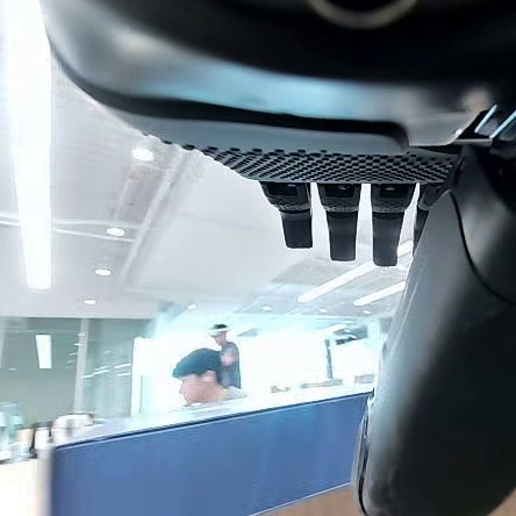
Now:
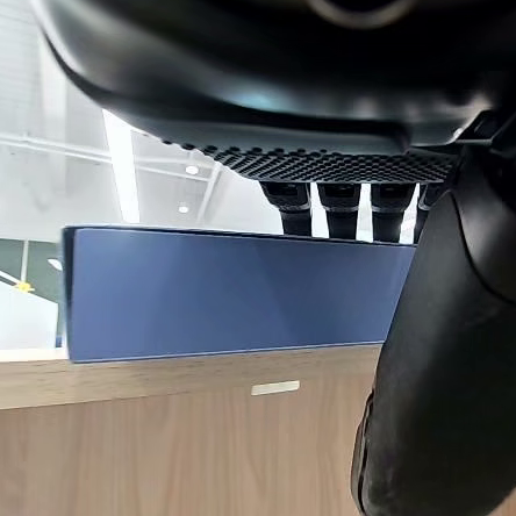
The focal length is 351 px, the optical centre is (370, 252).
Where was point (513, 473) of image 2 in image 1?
on the gripper
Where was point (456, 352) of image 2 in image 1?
on the gripper
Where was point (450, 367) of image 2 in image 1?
on the gripper
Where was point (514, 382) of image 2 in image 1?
on the gripper
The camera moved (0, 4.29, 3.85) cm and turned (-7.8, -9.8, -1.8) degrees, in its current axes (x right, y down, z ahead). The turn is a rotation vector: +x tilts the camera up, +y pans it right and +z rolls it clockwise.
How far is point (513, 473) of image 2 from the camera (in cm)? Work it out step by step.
Match in image 1: it moves with the camera, so can't triangulate
Estimated depth ≈ 7.4 cm
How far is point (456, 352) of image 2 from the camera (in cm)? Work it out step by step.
Match in image 1: it moves with the camera, so can't triangulate
Estimated depth ≈ 6.9 cm
